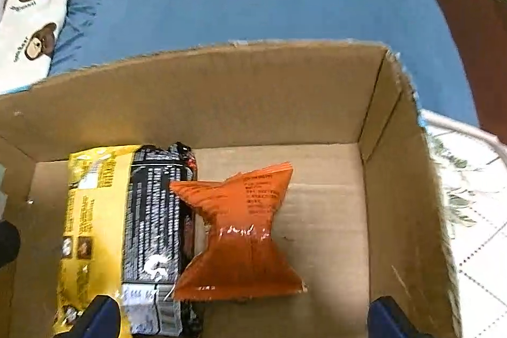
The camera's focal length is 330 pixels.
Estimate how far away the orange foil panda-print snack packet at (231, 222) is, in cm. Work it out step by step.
True size ≈ 8.3 cm
Opposite edges: (227, 179), (240, 298)
Size in the image = √((240 − 227)² + (298 − 179)²) = 120 px
Depth = focal length × true size ÷ size in the image = 330 × 8.3 ÷ 120 = 22.8 cm
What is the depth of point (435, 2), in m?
0.700
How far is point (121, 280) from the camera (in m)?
0.223
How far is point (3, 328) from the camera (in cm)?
24.3
